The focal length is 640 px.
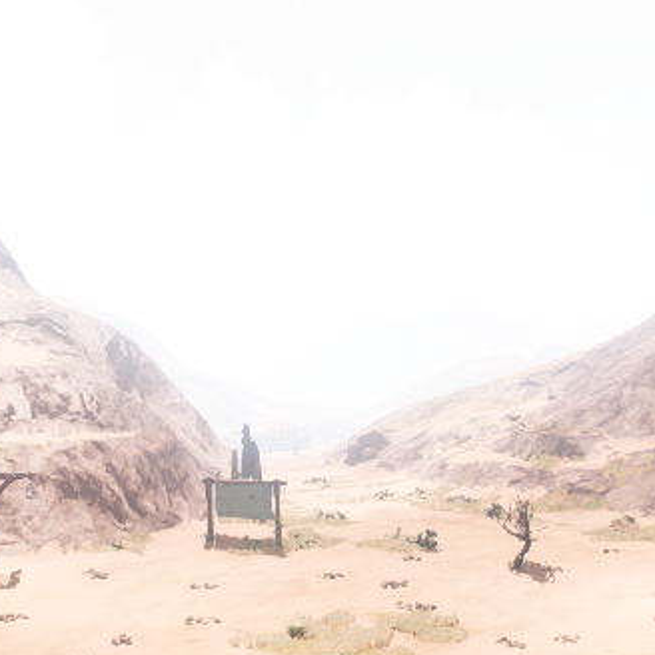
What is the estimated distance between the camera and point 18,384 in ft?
81.6

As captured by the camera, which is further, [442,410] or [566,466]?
[442,410]

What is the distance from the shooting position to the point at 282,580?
15.6 meters

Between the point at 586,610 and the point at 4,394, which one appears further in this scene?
the point at 4,394

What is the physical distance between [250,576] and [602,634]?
334 inches

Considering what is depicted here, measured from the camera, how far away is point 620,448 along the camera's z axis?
30359 mm

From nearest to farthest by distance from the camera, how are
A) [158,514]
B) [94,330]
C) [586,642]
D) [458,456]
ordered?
[586,642], [158,514], [458,456], [94,330]

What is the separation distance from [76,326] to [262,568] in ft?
93.2

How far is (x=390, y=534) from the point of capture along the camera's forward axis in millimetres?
22224

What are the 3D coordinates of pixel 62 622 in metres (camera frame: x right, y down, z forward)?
(-5.51, 6.15, 11.99)

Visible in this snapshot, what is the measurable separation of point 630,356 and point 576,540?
67.5 feet

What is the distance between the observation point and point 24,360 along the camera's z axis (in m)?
27.3

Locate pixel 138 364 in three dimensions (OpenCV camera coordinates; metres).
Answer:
(-14.21, 3.03, 46.45)

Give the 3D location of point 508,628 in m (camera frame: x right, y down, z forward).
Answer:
(3.37, 5.74, 11.75)

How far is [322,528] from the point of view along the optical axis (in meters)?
23.8

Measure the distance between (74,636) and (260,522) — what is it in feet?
45.4

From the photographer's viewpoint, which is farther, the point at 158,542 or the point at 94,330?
the point at 94,330

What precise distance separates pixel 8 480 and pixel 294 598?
8492 millimetres

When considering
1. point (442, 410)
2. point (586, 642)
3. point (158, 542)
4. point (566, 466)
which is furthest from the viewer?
point (442, 410)

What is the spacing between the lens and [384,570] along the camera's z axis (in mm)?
16632

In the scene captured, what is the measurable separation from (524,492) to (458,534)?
8671mm

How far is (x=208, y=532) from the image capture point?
69.8 feet

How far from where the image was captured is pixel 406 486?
1482 inches
